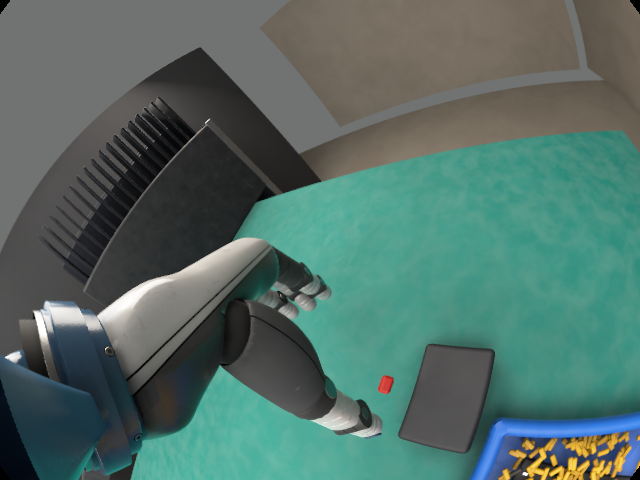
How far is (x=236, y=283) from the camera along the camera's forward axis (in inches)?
4.22

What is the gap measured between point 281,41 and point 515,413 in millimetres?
3581

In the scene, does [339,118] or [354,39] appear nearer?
[354,39]

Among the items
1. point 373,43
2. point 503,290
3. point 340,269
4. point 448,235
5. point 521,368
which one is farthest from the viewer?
point 373,43

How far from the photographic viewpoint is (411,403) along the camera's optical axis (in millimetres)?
238

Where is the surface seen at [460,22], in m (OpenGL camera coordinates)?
(1.448, 2.241, -1.369)

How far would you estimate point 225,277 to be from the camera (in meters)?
0.103

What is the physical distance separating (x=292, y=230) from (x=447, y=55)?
269.7 cm

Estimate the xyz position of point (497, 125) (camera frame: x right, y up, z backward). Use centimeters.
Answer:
(143.6, 92.6, -137.1)

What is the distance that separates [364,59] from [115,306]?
3.129 metres

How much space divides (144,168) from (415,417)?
113.9cm

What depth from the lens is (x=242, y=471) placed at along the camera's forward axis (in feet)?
1.024

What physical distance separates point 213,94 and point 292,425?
1.948 m

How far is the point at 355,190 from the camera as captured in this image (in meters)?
0.679

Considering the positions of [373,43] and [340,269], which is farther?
[373,43]

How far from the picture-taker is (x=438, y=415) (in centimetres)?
20.6

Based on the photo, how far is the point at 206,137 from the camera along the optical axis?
92.7 cm

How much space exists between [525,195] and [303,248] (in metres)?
0.565

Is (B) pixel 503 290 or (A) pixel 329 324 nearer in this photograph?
(B) pixel 503 290

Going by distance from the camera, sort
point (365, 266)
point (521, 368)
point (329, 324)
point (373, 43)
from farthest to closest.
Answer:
point (373, 43), point (365, 266), point (329, 324), point (521, 368)

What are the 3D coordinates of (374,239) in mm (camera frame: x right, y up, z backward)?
(122, 1, -519)

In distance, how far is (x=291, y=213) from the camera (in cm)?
83.2

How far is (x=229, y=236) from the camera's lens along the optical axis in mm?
1012
